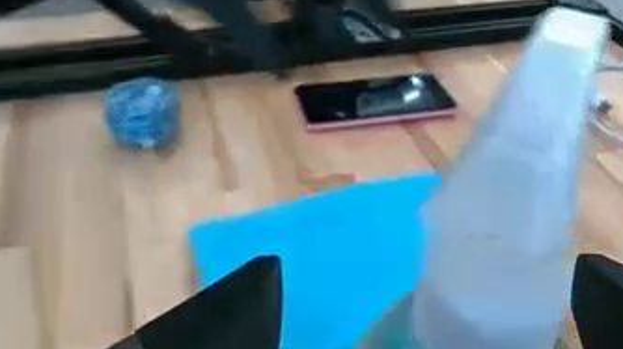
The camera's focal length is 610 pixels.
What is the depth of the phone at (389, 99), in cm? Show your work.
True size ~ 15.3 cm
Endpoints: (300, 108), (449, 93)
Size in pixels = sqrt((449 - 300)**2 + (108 - 93)**2) = 150 px
Depth = focal length * true size / size in pixels = 610 * 15.3 / 150 = 62.2 cm
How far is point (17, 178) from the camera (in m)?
0.485
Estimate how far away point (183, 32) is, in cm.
60.9
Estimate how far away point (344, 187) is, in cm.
49.8
